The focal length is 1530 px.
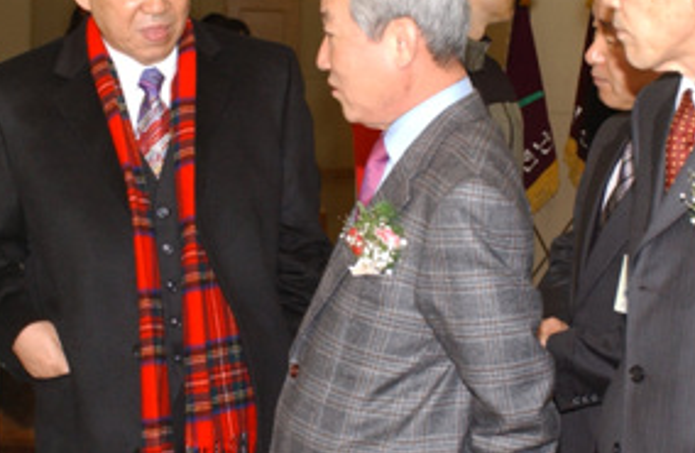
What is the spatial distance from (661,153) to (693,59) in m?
0.19

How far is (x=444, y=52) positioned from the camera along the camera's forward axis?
90.6 inches

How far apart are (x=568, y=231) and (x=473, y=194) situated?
3.92 ft

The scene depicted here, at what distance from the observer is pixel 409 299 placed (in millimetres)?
2194

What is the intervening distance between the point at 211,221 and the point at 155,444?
15.5 inches

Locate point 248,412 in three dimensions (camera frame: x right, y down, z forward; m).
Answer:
(-0.17, 0.32, 2.67)

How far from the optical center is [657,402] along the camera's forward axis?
214cm

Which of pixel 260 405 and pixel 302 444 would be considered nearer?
pixel 302 444

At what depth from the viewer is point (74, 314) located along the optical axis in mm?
2614

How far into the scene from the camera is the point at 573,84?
33.2 ft

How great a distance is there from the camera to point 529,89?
21.2 feet

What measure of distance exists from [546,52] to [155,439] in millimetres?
7657

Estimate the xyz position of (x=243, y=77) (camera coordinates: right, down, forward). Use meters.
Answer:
(-0.19, -0.27, 2.79)

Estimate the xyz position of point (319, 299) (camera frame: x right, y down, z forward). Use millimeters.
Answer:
(-43, 112, 2339)

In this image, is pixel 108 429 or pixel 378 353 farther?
pixel 108 429

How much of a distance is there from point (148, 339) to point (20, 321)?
225mm

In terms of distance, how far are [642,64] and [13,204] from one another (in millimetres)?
1155

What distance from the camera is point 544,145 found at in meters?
5.78

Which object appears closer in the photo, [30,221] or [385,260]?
[385,260]

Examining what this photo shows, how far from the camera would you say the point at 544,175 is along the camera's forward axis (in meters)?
5.63

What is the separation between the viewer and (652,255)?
217 cm
